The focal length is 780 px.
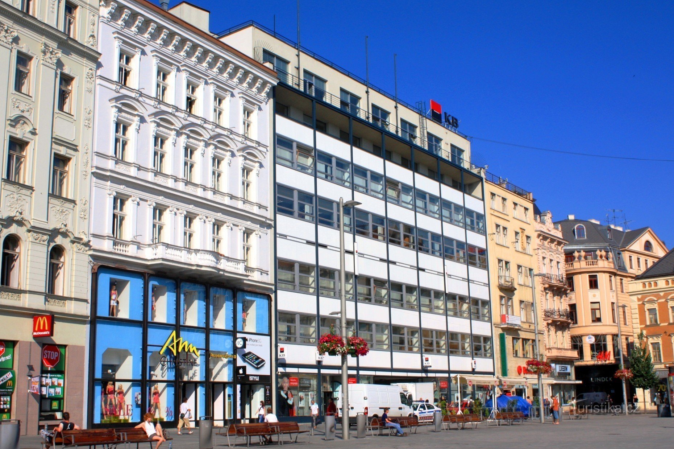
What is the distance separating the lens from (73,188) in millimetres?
32713

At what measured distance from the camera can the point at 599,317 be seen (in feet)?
257

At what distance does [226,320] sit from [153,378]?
5.72m

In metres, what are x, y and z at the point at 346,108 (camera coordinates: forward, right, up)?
(53.74, 0.64, 8.01)

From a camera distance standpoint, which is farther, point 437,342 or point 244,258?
point 437,342

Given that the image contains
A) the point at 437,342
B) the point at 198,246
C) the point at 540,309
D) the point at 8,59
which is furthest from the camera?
the point at 540,309

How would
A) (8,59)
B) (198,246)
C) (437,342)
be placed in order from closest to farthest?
1. (8,59)
2. (198,246)
3. (437,342)

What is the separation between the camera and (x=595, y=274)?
7923cm

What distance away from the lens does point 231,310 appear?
40.1 m

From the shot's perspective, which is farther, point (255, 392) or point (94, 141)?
point (255, 392)

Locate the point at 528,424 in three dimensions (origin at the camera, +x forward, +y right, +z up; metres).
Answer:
(46.55, 11.50, -11.97)

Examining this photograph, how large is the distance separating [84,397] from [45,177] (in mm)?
9055

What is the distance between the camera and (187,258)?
1457 inches

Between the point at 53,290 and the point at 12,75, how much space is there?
28.4ft

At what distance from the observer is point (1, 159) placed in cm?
2982

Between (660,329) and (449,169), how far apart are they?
105ft

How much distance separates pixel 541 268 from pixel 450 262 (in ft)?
55.7

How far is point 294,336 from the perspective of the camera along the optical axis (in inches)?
1730

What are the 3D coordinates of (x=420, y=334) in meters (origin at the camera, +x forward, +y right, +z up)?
(54.17, 5.85, -7.65)

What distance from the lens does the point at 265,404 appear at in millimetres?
40397

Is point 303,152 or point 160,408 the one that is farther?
point 303,152

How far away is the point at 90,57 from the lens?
3439 centimetres

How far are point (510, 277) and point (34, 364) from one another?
4522 centimetres
